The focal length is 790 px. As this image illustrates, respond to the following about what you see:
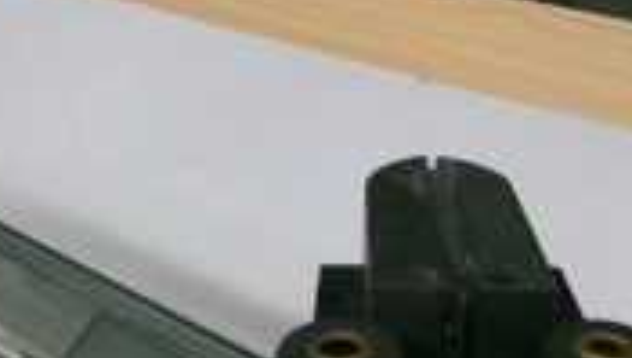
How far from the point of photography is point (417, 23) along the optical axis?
439mm

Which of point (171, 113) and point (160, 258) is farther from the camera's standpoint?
point (171, 113)

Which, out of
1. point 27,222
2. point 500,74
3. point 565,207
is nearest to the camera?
point 565,207

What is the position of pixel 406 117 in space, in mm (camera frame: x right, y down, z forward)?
(42, -28, 360)

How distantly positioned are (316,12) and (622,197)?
8.94 inches

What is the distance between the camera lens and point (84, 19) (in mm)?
467

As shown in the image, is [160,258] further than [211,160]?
No

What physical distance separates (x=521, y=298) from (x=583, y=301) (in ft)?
0.717

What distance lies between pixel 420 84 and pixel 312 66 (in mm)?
58

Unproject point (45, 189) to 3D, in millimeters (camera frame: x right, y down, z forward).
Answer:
(-126, 5, 375)

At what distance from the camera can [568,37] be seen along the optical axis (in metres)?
0.407

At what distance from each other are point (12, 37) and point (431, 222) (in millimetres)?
431

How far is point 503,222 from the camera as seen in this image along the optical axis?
0.090 meters

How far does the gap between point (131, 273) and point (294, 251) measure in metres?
0.069

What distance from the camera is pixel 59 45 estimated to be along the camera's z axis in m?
0.454

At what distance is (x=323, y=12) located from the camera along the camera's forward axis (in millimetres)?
463

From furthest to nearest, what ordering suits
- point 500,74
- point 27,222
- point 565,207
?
point 500,74, point 27,222, point 565,207

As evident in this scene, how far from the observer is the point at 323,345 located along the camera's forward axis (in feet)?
0.237

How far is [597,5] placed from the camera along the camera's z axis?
140.6cm

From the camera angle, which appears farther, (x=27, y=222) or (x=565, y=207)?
(x=27, y=222)

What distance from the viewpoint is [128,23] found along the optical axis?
0.456 metres

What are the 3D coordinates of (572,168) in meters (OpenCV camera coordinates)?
(0.106, -0.004, 0.319)

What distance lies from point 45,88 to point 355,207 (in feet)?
0.650
